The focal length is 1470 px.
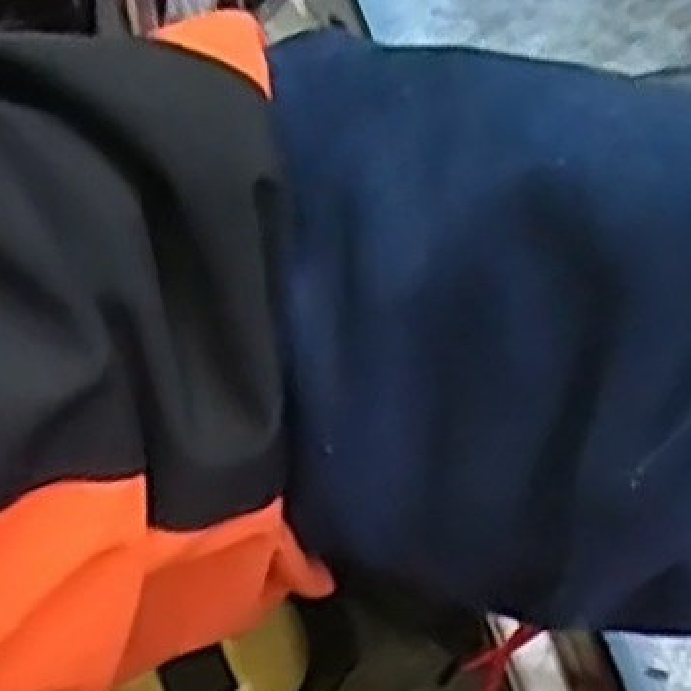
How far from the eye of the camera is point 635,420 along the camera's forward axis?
0.23m

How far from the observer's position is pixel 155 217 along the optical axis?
0.817 feet

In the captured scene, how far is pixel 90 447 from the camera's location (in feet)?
0.75

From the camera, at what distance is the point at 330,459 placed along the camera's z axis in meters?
0.26

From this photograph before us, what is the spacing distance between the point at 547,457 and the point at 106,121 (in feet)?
0.31

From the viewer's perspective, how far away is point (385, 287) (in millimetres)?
246

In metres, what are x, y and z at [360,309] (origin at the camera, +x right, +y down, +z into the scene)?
(0.003, -0.006, 0.248)

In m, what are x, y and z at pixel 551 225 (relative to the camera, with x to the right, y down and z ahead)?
(0.033, -0.019, 0.233)

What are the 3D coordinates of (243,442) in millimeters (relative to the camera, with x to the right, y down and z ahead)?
(-17, 16, 245)

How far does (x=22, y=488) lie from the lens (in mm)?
224

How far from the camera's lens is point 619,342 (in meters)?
0.23

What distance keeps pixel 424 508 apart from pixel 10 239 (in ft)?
0.29

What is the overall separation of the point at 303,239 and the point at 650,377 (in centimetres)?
6.5

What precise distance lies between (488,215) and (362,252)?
23 mm

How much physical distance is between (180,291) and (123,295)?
1.3cm

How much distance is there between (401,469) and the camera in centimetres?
25.9

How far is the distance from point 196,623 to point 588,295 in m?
0.11

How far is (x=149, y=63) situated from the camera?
0.27 meters
